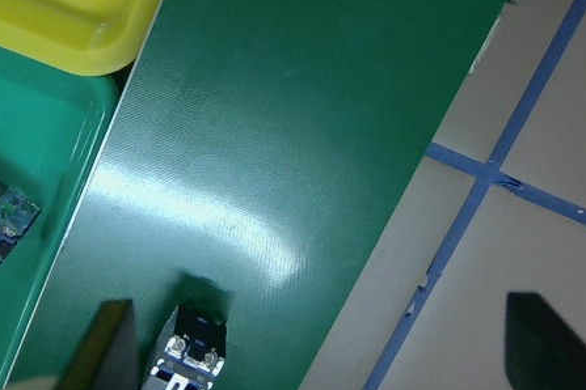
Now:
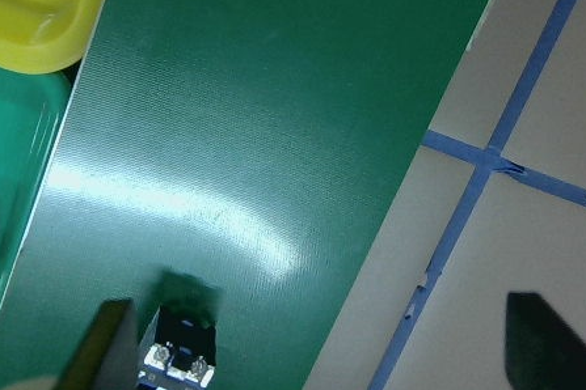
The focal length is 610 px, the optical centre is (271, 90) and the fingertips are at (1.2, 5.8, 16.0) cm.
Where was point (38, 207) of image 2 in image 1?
[80, 210]
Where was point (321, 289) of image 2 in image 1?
[321, 297]
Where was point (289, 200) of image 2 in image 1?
[296, 217]
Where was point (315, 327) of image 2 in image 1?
[314, 330]
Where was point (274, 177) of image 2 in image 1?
[284, 195]
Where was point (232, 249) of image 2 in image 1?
[245, 257]
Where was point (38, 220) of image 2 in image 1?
[79, 222]
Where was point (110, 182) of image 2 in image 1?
[142, 193]
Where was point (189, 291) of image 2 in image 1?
[204, 292]
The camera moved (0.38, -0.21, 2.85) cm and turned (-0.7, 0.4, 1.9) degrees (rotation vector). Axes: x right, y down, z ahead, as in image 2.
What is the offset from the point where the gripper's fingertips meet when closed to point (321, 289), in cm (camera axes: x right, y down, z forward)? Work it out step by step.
In image 1: (321, 297)
Lens distortion: small
Without the rotation = (321, 297) rotated by (0.7, -0.4, -1.9) degrees = (323, 287)
Disparity in x = 323 − 321 = 2 px, too small to triangulate
Estimated depth ≈ 28.6 cm
Right of the camera = (x − centre x) × depth / focal length = (321 − 271) × 28.6 / 610 = 2.3 cm
Down from the camera = (y − centre y) × depth / focal length = (289 − 90) × 28.6 / 610 = 9.3 cm
Offset = (right, down, depth) − fingertips = (2.3, 9.3, 28.6) − (1.2, 5.8, 16.0) = (1.1, 3.5, 12.6) cm
Would the fingertips close on that exact spot? no
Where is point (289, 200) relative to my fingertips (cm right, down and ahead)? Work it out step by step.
In image 1: (296, 217)
Lens distortion: small
Without the rotation = (296, 217) rotated by (0.7, -0.4, -1.9) degrees = (296, 208)
Disparity in y = 208 − 200 = 8 px, too small to triangulate
Estimated depth ≈ 27.5 cm
Right of the camera = (x − centre x) × depth / focal length = (289 − 271) × 27.5 / 610 = 0.8 cm
Down from the camera = (y − centre y) × depth / focal length = (200 − 90) × 27.5 / 610 = 5.0 cm
Offset = (right, down, depth) − fingertips = (0.8, 5.0, 27.5) − (1.2, 5.8, 16.0) = (-0.4, -0.8, 11.5) cm
Would the fingertips close on that exact spot? no
